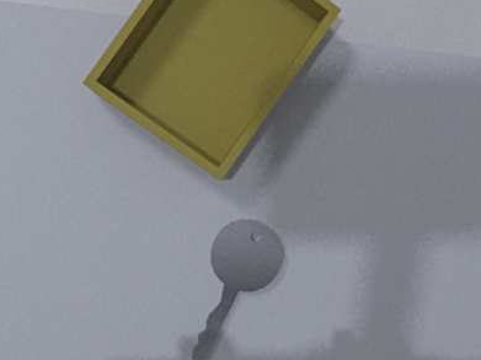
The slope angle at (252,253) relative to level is 0°.
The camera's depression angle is 85°.
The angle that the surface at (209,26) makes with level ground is 0°.
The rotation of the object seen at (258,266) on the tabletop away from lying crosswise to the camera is 72°.
